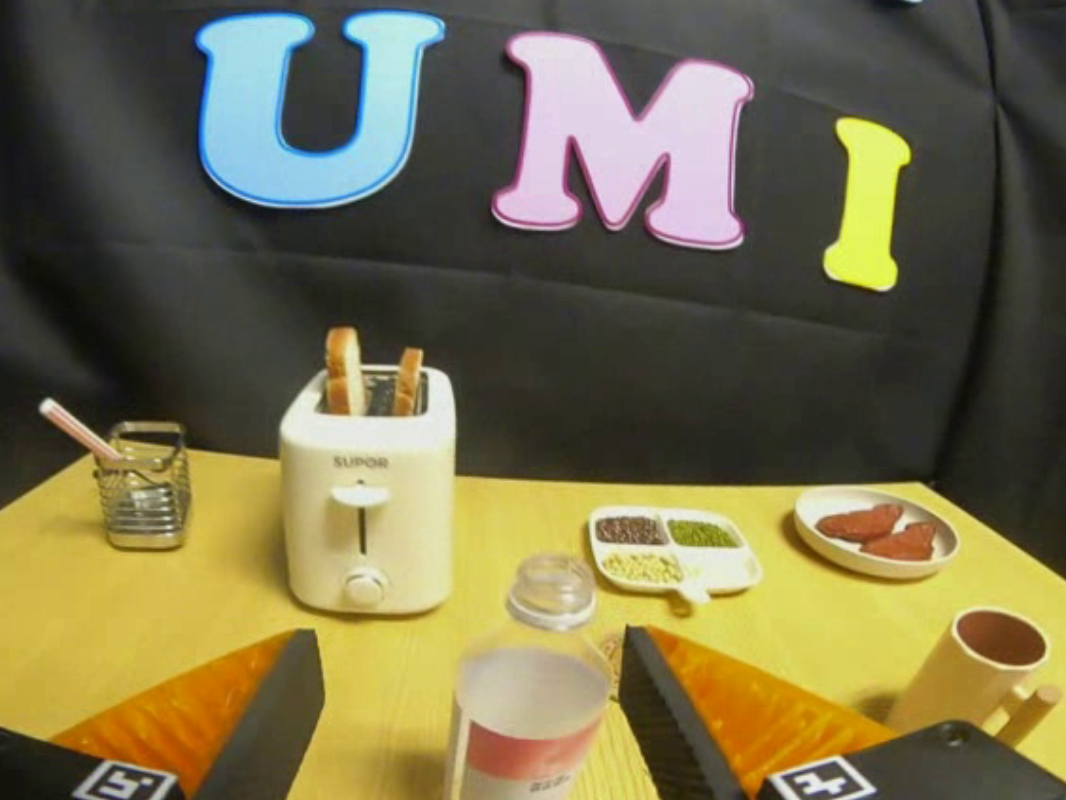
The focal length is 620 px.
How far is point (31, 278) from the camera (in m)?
0.638
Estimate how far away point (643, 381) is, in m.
0.790
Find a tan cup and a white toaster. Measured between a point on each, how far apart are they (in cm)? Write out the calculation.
Tan cup: pixel (968, 660), depth ≈ 21.8 cm
White toaster: pixel (363, 462), depth ≈ 37.4 cm
Offset across the image ≈ 34.9 cm
Depth offset = 37.4 - 21.8 = 15.6 cm
Straight-line distance = sqrt(offset across the image^2 + depth offset^2) = sqrt(34.9^2 + 15.6^2) = 38.2 cm
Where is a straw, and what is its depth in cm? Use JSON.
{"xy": [53, 411], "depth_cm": 36.7}
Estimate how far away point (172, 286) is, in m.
0.673
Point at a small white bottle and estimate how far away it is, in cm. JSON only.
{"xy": [532, 685], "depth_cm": 17.7}
